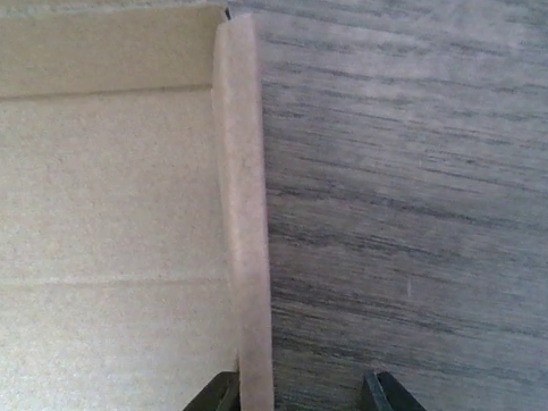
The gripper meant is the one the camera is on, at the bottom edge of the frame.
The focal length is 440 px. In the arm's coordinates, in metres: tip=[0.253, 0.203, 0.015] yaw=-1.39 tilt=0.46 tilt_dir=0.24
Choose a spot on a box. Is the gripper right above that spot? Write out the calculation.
Box: pixel (102, 284)
Going straight down, the gripper lands at: (304, 393)
Offset right in the image ≈ -0.046 m
Offset up in the image ≈ 0.024 m
Image right, in the arm's axes = (cos(yaw), sin(yaw)) = (cos(-1.39), sin(-1.39)) = (0.180, -0.984)
Image up, in the arm's axes = (-sin(yaw), cos(yaw)) = (0.984, 0.180)
Move = offset right × image right + offset up × image up = -0.046 × (0.180, -0.984) + 0.024 × (0.984, 0.180) = (0.015, 0.050) m
Goal = tip + move = (0.253, 0.203) + (0.015, 0.050) = (0.268, 0.253) m
Length of the move = √(0.015² + 0.050²) = 0.052 m
Lined up (within 0.02 m)? 0.052 ≥ 0.02, so no
